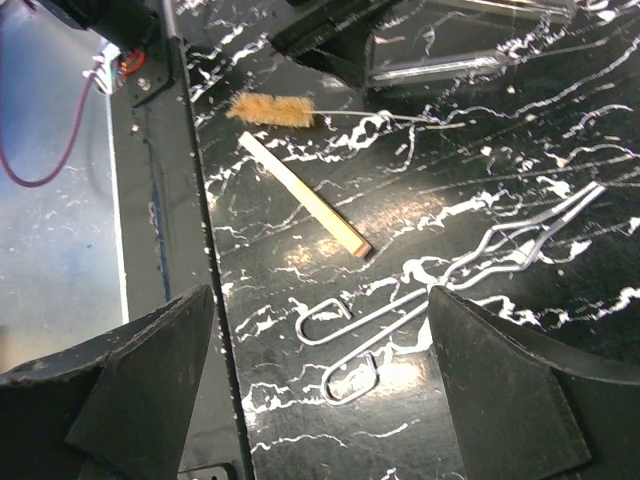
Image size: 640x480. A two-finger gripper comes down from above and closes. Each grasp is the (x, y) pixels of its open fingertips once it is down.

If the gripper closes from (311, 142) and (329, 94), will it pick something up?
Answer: No

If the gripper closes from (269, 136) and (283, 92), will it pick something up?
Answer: Yes

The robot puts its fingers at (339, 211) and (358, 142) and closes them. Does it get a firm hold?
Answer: No

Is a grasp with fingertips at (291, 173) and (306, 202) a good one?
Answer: No

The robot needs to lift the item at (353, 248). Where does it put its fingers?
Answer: [[286, 202], [311, 172]]

